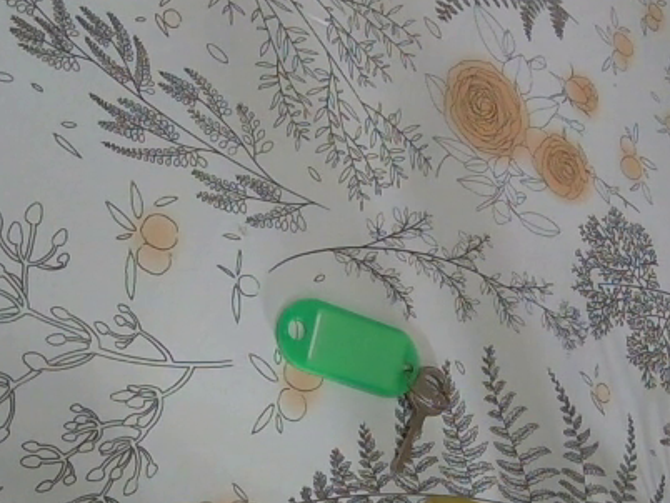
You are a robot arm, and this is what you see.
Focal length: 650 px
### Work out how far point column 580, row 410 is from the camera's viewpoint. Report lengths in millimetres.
239 millimetres

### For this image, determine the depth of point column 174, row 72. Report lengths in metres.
0.194 metres

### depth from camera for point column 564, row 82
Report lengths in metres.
0.281 metres

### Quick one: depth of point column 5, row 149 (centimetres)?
16.5 centimetres

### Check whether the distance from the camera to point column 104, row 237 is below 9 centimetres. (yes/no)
No

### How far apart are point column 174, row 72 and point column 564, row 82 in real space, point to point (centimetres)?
16.9 centimetres

